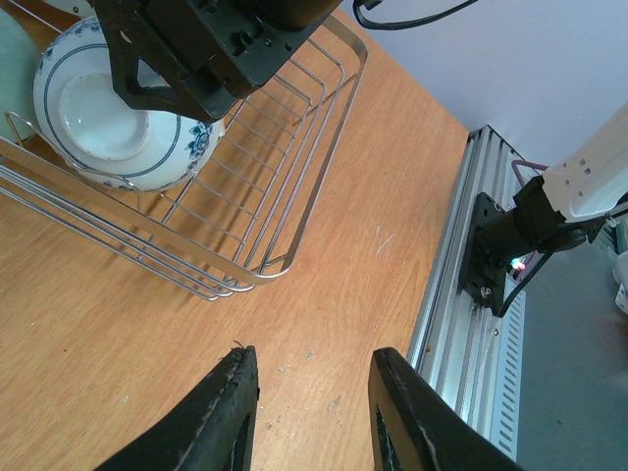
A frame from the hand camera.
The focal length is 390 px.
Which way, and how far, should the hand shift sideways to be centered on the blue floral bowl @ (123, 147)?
Left: 11.6 cm
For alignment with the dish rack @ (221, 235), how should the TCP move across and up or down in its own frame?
Left: 8.5 cm, down: 8.1 cm
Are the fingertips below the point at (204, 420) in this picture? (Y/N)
N
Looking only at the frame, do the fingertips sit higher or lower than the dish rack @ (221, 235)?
Lower
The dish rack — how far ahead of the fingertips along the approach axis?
23.8 cm
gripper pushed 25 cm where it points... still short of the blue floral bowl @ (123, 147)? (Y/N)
N
